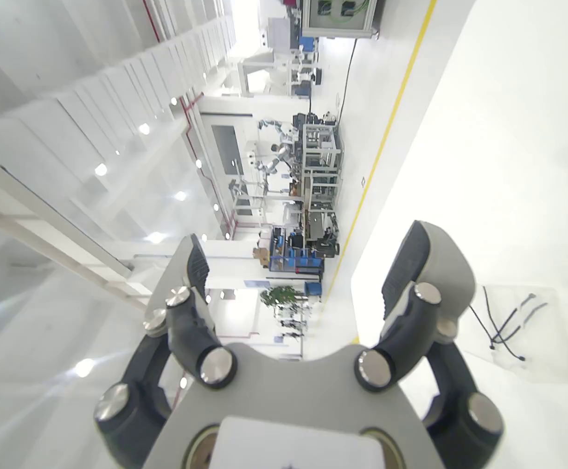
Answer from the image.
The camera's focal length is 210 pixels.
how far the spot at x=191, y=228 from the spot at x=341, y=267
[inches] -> 180.3
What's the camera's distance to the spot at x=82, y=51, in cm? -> 308.2
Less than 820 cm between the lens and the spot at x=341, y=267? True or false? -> True
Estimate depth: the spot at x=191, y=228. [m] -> 6.295
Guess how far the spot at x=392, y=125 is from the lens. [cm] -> 193.6
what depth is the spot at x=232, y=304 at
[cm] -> 761.4
